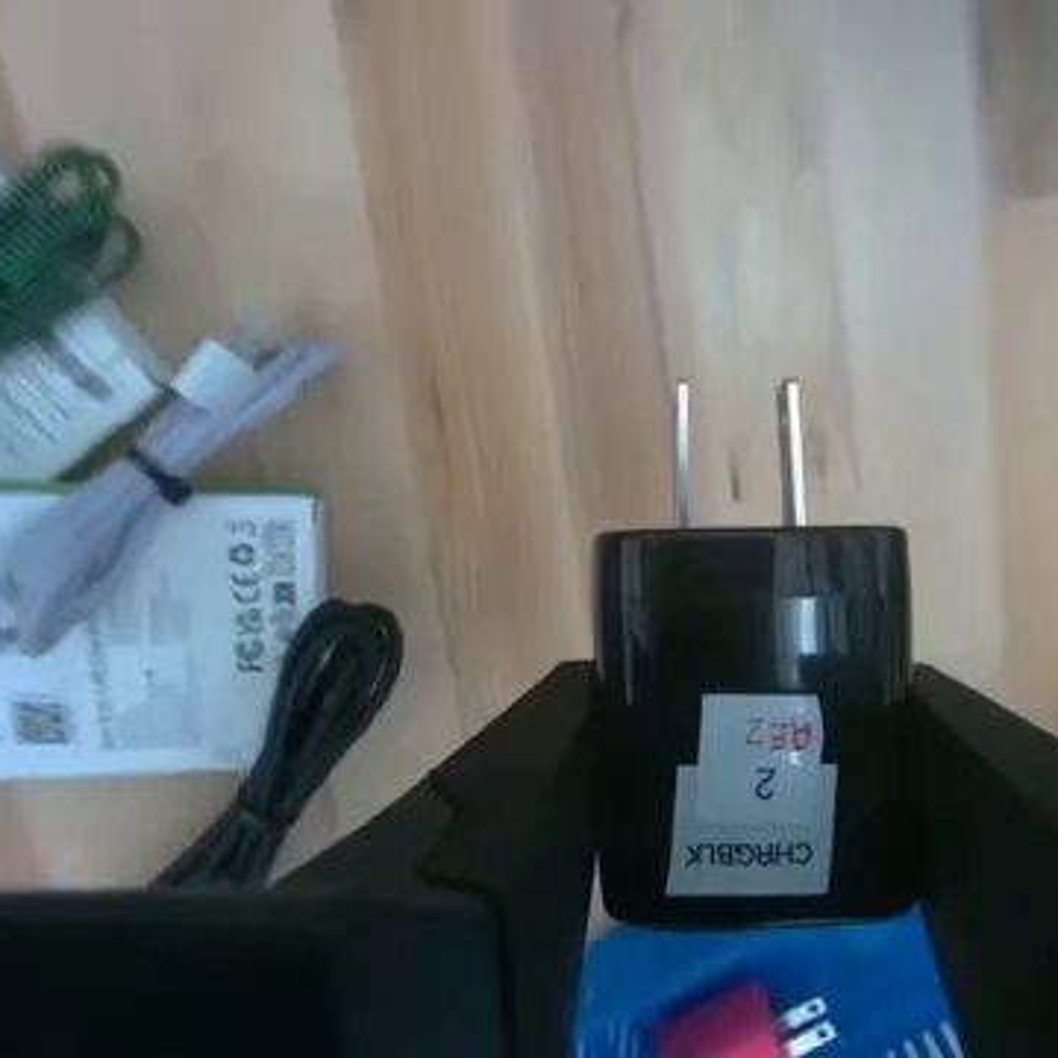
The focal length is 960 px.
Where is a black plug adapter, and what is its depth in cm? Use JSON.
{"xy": [753, 618], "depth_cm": 9.2}
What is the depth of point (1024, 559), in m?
0.30
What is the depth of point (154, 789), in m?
0.29
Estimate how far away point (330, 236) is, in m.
0.27
